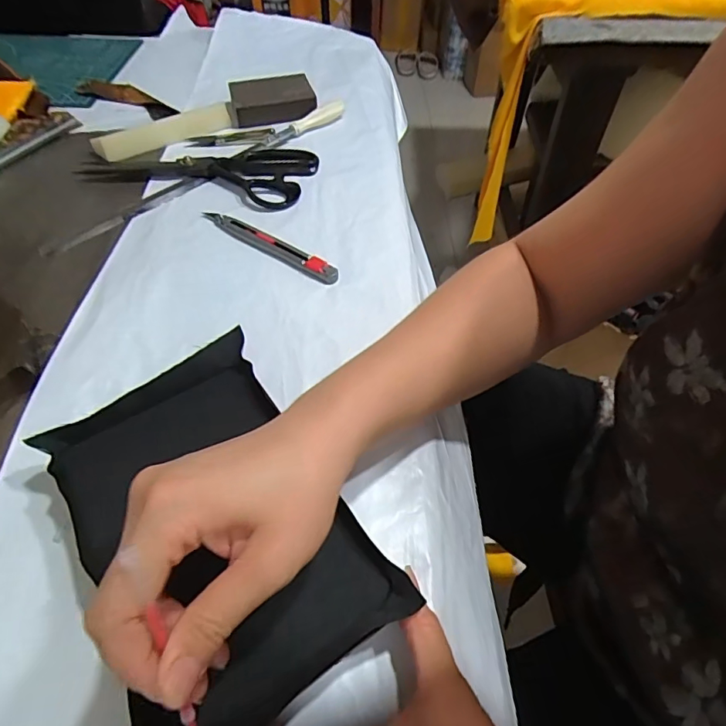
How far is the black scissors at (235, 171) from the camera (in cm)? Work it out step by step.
Edges: (77, 173), (316, 173)
Real span across the view: about 25.8 cm
Span in the image = 316 - 77 = 239 px
Focal length: about 490 px
Distance from the camera = focal length * real span / span in the image = 490 * 25.8 / 239 = 52.9 cm
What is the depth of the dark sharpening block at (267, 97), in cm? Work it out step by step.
Edges: (229, 106), (315, 95)
Real span across the view: about 10.8 cm
Span in the image = sqrt((315 - 229)^2 + (106 - 95)^2) = 87 px
Distance from the camera = focal length * real span / span in the image = 490 * 10.8 / 87 = 60.8 cm
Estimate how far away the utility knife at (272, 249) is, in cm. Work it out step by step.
Edges: (207, 212), (338, 280)
Real span across the view: about 13.5 cm
Span in the image = sqrt((338 - 207)^2 + (280 - 212)^2) = 148 px
Distance from the camera = focal length * real span / span in the image = 490 * 13.5 / 148 = 44.7 cm
